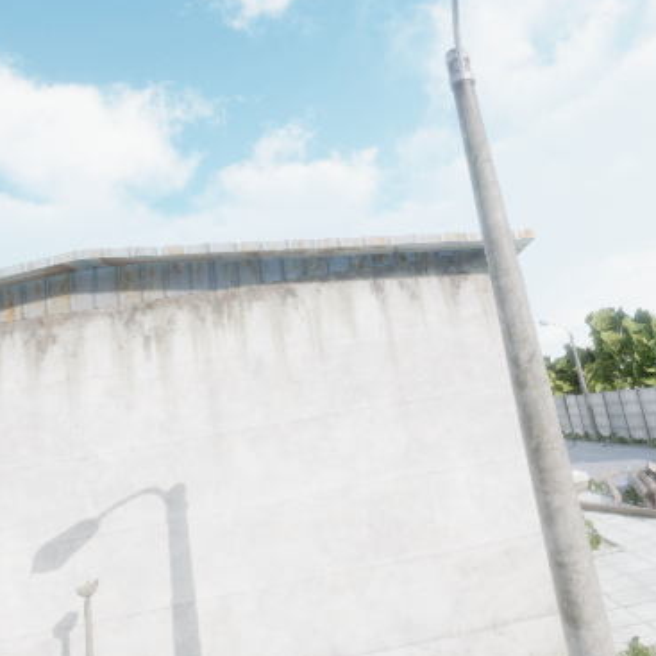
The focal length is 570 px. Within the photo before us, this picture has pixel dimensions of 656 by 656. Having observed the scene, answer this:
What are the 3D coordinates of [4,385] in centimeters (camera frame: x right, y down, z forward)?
(-589, 99, 1141)

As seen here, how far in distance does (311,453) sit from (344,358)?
1.82 metres

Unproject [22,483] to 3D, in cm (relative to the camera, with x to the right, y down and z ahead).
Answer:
(-534, 269, 1113)

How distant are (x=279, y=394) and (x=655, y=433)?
3651cm

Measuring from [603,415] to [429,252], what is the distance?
1629 inches

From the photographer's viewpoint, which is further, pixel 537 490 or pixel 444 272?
pixel 444 272

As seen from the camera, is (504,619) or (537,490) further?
(504,619)

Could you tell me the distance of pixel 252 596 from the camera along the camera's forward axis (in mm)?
10644

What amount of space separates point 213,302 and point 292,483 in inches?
146

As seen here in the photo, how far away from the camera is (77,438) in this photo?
11.2 m

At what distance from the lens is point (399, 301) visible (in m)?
11.3

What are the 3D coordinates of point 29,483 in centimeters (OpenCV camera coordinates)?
(-522, 269, 1112)

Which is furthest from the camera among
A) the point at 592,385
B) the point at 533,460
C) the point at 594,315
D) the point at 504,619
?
the point at 592,385

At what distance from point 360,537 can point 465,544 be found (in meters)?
1.90

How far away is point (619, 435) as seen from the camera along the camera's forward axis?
144 feet

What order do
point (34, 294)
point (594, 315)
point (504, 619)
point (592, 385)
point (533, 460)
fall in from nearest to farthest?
point (533, 460)
point (504, 619)
point (34, 294)
point (594, 315)
point (592, 385)

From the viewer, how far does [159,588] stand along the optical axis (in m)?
10.7

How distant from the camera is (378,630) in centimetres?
1045

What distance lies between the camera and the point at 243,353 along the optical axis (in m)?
11.3

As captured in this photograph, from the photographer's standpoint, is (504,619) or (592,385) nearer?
(504,619)

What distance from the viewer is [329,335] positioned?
11247mm

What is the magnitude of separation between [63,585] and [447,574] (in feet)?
21.8

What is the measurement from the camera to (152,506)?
11.0 m
